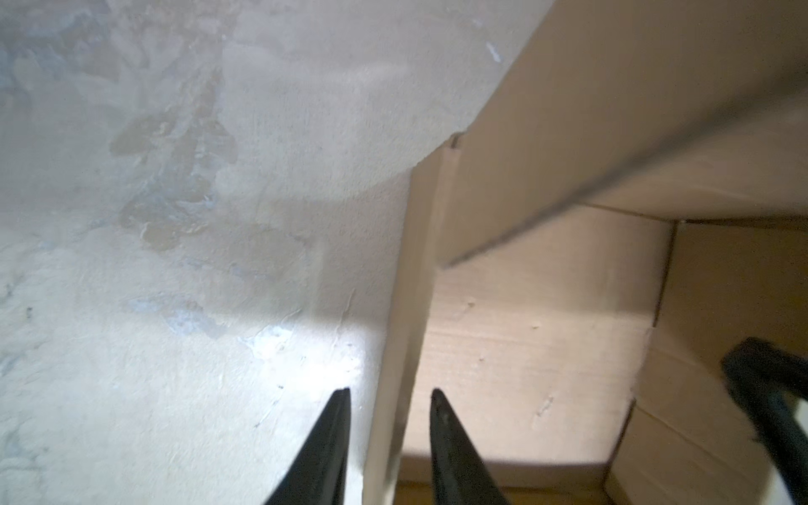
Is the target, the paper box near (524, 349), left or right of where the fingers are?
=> right
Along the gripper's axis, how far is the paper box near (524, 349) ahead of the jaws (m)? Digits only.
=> 0.048
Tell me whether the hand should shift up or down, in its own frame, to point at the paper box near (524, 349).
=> down
